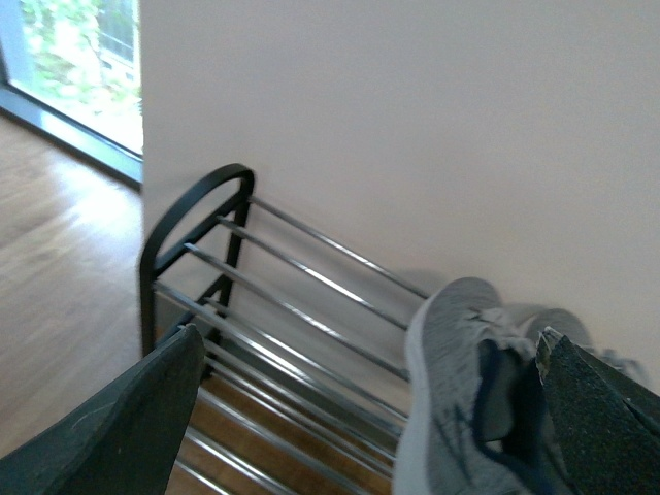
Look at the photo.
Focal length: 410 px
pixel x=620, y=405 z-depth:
7.3 cm.
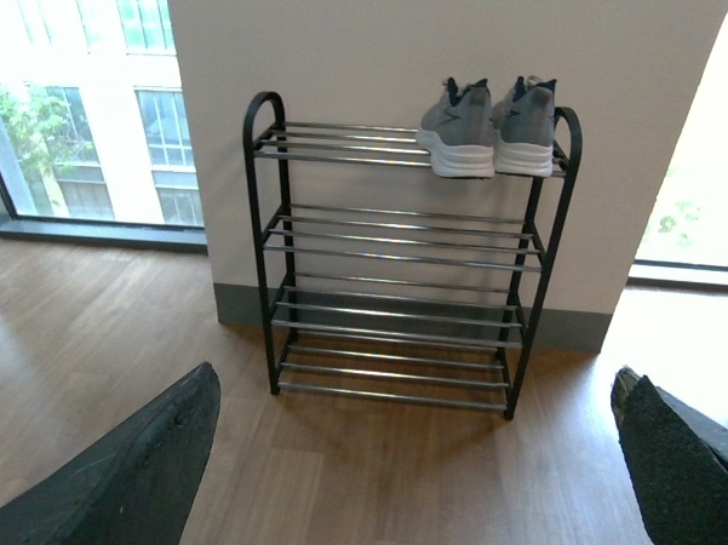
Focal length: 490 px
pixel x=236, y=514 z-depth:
70.2 cm.
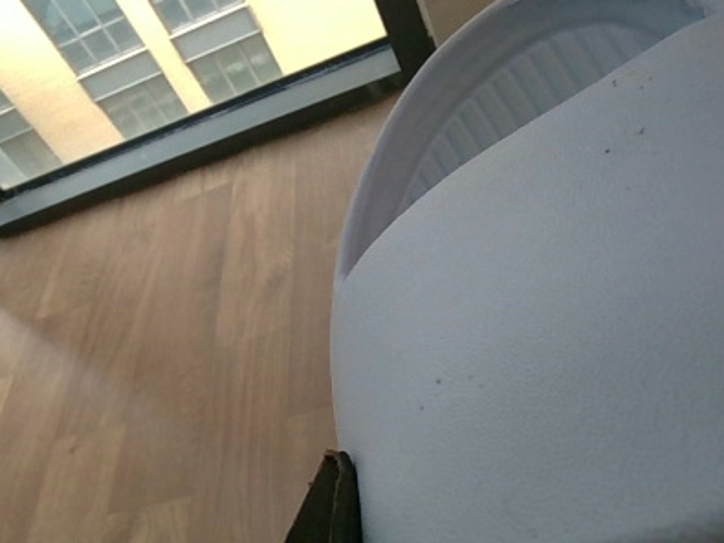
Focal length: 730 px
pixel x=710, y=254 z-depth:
7.0 cm.
